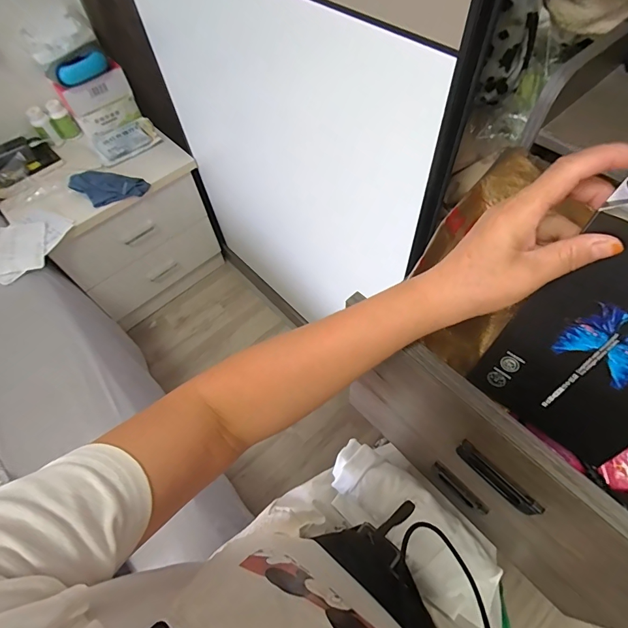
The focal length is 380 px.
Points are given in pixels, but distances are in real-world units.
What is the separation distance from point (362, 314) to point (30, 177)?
3.859ft

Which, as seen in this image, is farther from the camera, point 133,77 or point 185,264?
point 185,264

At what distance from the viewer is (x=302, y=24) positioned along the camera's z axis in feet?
3.42

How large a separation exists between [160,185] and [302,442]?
2.749ft

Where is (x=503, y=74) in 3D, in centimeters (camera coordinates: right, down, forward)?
(21.4, -27.1, 42.3)

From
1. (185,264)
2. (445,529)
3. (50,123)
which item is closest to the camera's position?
(445,529)

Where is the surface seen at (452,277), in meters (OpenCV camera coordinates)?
(0.094, -0.025, 0.256)

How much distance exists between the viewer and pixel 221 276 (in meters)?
1.45

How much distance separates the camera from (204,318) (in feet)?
4.58

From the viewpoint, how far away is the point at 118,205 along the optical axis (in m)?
1.00

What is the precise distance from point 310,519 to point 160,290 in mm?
1031

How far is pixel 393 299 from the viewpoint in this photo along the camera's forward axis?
0.28m

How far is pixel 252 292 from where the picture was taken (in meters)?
1.45

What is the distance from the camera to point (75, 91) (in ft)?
3.31

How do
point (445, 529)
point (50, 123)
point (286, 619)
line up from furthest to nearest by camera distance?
point (50, 123)
point (445, 529)
point (286, 619)

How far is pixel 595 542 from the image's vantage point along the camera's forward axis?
27.2 cm

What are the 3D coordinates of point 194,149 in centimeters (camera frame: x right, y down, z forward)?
(-34.2, -47.4, 108.1)

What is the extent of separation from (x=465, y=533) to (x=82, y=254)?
3.464ft

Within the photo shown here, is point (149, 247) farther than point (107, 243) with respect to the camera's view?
Yes

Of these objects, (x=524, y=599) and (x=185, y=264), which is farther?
(x=185, y=264)

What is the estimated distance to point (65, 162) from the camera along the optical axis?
1.08 metres

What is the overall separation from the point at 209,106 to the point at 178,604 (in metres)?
1.12

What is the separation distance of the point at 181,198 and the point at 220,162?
0.17m
